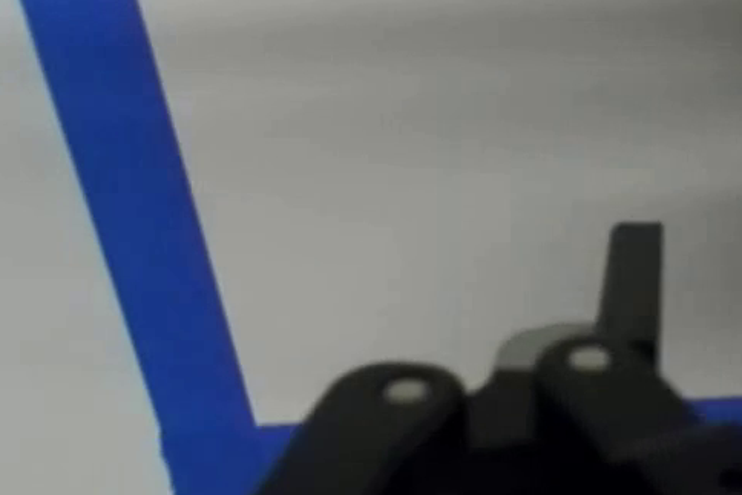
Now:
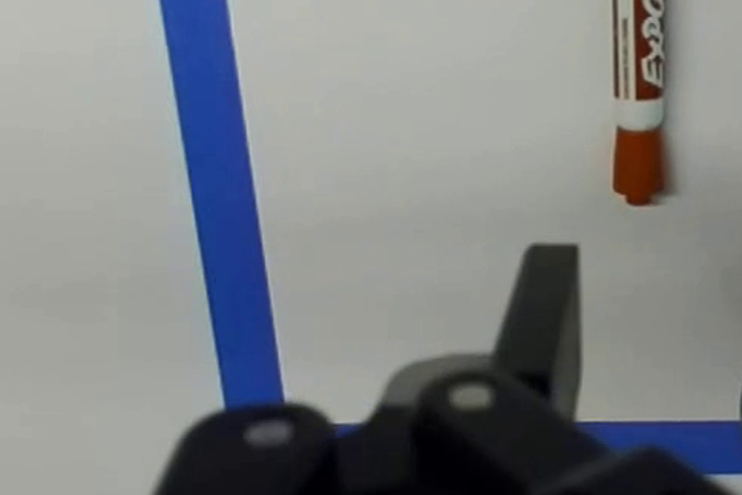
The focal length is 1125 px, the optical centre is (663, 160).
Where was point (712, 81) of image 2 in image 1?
out of view
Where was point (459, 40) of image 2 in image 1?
out of view
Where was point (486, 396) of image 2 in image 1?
on the gripper
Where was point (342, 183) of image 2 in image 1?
[317, 45]
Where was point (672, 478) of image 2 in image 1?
on the gripper
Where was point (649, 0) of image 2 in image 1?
out of view
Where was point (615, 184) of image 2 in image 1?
out of view
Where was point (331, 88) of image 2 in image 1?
out of view
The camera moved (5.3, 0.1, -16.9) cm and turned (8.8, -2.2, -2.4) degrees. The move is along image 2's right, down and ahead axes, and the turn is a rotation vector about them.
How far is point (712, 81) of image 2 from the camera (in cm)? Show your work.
In image 1: out of view, so can't triangulate
Depth ≈ 39.1 cm
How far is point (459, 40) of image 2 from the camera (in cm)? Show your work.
In image 1: out of view, so can't triangulate
Depth ≈ 39.0 cm
